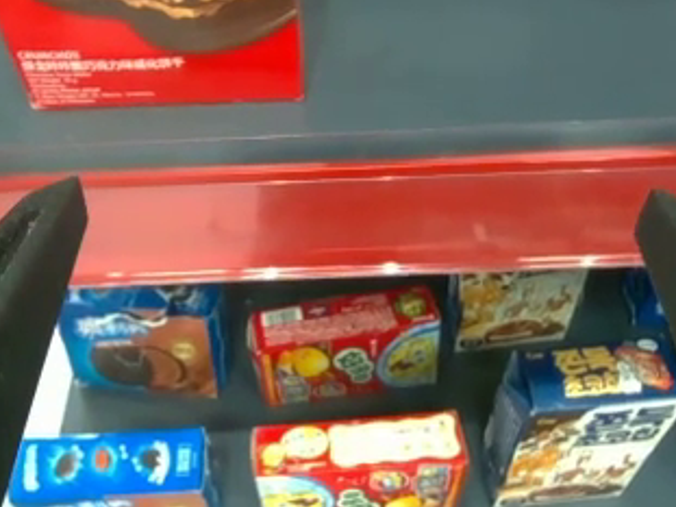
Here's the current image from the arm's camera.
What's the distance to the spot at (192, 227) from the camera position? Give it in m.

0.228 m

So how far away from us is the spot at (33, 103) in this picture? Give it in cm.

22.6 cm

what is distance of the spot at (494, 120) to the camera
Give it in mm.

235 mm

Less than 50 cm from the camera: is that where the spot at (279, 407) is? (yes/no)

no

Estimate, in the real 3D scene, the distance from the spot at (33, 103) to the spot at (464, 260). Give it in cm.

15.1 cm

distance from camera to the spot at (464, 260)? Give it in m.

0.241 m

